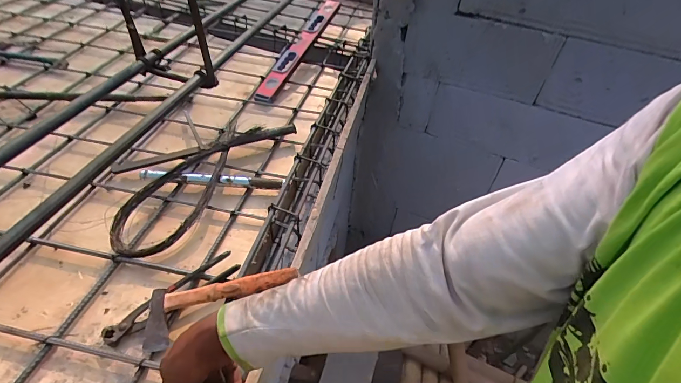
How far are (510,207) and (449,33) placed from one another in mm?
1015

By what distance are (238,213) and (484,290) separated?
59.1cm

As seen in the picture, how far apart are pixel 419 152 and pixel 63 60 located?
1320 mm

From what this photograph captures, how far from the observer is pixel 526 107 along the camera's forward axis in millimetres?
1134

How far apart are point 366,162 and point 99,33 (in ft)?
4.071

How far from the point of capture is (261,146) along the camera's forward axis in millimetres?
948

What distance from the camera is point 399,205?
157.1 centimetres

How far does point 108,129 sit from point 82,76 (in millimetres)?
317

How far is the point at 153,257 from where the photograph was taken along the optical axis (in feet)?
2.211

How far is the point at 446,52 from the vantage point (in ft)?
3.734

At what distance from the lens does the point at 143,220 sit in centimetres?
75.9

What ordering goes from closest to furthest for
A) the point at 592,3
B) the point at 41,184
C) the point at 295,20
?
the point at 41,184
the point at 592,3
the point at 295,20

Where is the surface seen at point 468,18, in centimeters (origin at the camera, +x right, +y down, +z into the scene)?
(38.6, -52.4, 107.2)

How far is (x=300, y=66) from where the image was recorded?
129.9cm

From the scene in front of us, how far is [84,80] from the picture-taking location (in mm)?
1133

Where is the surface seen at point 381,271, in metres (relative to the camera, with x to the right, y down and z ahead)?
(0.036, 0.070, 0.310)

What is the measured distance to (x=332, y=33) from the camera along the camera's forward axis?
1.541m

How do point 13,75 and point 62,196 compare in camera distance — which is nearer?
point 62,196

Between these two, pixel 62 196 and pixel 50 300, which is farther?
pixel 50 300

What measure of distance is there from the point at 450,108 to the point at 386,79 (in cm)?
24.5

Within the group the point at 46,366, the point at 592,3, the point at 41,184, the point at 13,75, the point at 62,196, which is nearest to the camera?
the point at 62,196

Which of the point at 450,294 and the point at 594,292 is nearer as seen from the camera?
the point at 594,292

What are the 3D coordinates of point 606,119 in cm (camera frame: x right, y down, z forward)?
(80.5, -21.8, 107.3)
